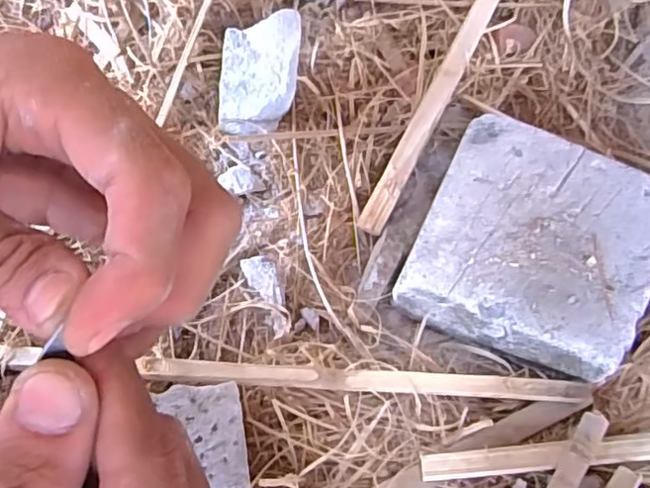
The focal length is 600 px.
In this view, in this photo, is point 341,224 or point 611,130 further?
point 611,130

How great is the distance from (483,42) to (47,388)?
2.178ft

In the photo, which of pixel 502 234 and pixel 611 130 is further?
pixel 611 130

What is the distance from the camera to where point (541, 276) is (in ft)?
1.712

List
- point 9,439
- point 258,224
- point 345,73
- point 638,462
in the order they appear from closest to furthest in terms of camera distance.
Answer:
point 9,439 → point 638,462 → point 258,224 → point 345,73

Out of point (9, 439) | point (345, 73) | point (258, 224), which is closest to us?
point (9, 439)

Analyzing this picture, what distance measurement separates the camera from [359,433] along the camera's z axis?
0.516 metres

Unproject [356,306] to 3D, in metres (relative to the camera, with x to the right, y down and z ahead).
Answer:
(0.029, 0.058, 0.553)

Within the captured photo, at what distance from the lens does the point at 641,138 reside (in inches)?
27.82

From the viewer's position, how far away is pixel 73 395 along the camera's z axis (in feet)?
0.429

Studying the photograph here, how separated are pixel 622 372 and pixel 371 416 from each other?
0.234m

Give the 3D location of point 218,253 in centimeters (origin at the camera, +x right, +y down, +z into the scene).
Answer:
(-3.0, 0.3, 16.6)

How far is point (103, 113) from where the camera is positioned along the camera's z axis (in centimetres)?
14.3

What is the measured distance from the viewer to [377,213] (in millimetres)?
601

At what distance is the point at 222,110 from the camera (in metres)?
0.612

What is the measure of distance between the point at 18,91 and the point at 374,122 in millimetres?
531

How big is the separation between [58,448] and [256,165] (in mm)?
513

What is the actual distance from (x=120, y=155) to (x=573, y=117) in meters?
0.667

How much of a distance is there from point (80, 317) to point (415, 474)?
43.0 cm

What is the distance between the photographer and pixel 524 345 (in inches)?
20.95

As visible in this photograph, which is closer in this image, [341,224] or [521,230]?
[521,230]

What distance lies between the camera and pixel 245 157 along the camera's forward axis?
0.627 m

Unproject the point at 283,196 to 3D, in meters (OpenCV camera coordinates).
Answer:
(-0.043, -0.048, 0.621)
